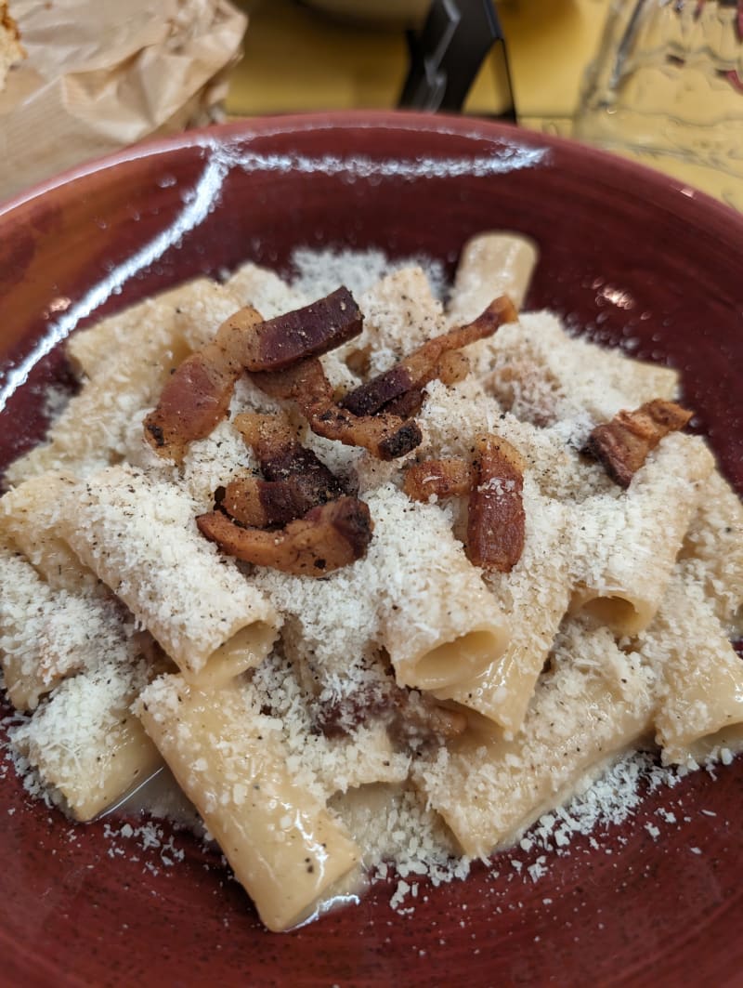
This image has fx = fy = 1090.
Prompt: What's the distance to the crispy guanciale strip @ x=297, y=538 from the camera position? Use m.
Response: about 0.193m

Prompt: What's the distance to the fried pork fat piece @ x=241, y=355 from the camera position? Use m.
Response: about 0.216m

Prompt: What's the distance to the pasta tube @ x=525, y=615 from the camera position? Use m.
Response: about 0.194m

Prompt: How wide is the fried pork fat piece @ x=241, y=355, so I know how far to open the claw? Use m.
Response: about 0.011m

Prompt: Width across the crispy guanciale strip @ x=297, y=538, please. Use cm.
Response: about 1.0cm

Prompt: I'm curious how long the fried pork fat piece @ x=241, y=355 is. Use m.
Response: about 0.049m

